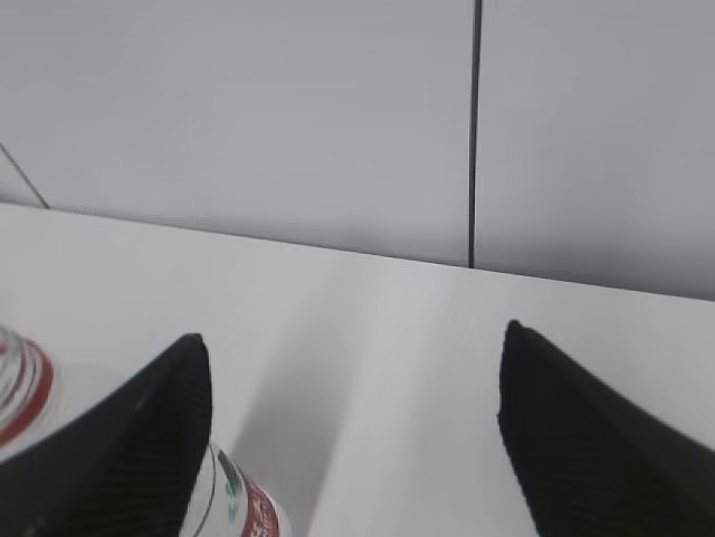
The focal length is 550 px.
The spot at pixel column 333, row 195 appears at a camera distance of 16.7 inches.
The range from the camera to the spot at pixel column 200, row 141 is 16.3 inches.
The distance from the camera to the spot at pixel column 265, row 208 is 18.0 inches.
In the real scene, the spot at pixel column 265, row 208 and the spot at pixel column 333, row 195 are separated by 2.7 inches, point to point.
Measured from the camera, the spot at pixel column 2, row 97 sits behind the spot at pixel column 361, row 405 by 2.9 inches.
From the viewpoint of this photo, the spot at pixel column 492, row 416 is 13.3 inches away.
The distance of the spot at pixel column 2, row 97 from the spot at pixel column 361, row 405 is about 14.3 inches.
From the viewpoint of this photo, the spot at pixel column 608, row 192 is 14.0 inches away.
